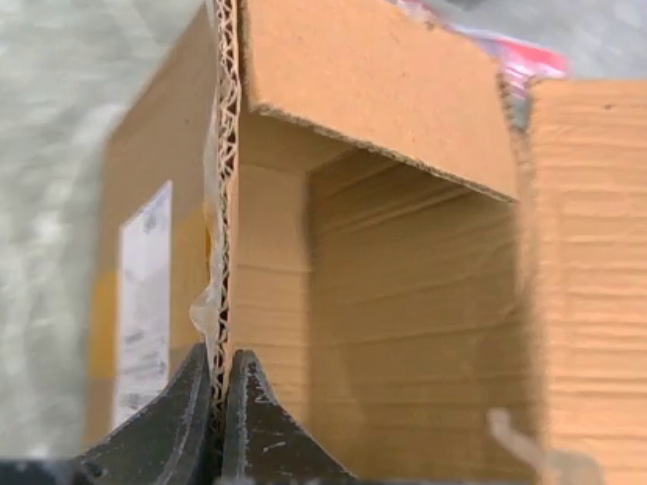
**Is the spot at (258, 220) more in the foreground than the spot at (234, 449)? Reply YES or NO.**
NO

**the spot at (88, 295) further from lens than the spot at (538, 7)
Reply YES or NO.**
NO

**In this photo, does the spot at (156, 36) lie less than 730mm from the point the shot was taken from? Reply YES or NO.**
YES

